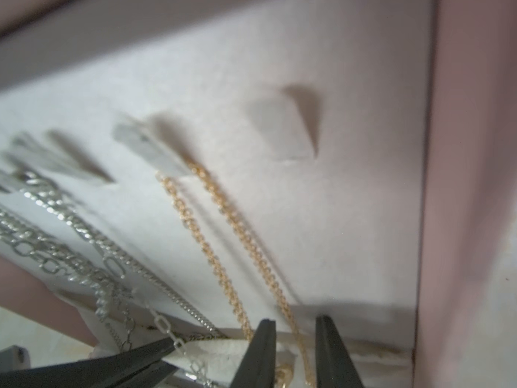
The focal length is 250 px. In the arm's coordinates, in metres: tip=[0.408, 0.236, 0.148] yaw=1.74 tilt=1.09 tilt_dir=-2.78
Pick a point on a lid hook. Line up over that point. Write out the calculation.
Lid hook: pixel (152, 148)
Going straight down, the gripper lands at: (295, 322)
Error right in the image ≈ -0.008 m
Error up in the image ≈ 0.025 m
Image right, in the arm's axes = (cos(yaw), sin(yaw)) = (cos(1.74), sin(1.74)) = (-0.168, 0.986)
Image up, in the arm's axes = (-sin(yaw), cos(yaw)) = (-0.986, -0.168)
Move = error right × image right + error up × image up = -0.008 × (-0.168, 0.986) + 0.025 × (-0.986, -0.168) = (-0.023, -0.012) m
New position = tip + move = (0.408, 0.236) + (-0.023, -0.012) = (0.385, 0.224) m
Distance to move = √((-0.023)² + (-0.012)²) = 0.026 m
Already lined up (within 0.02 m)? 0.026 ≥ 0.02, so no
